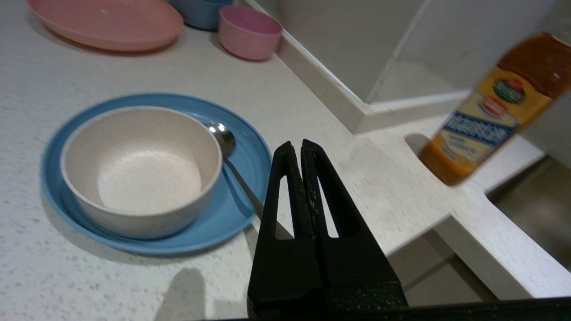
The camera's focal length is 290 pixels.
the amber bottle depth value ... 34.8 cm
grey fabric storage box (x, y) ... Not in this picture
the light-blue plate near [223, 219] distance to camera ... 26.3 cm
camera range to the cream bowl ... 27.5 cm
